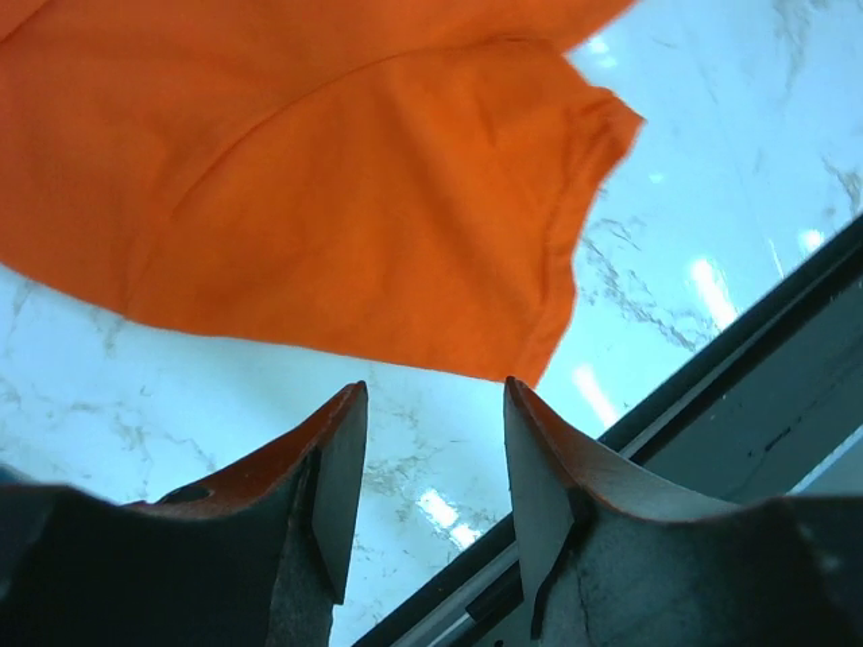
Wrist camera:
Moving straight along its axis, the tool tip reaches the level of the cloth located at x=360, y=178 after 11.2 cm.
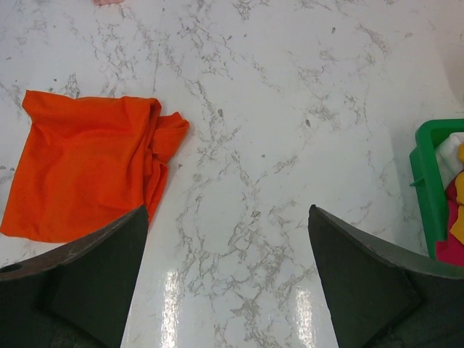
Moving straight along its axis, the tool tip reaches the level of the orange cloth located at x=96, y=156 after 19.0 cm.
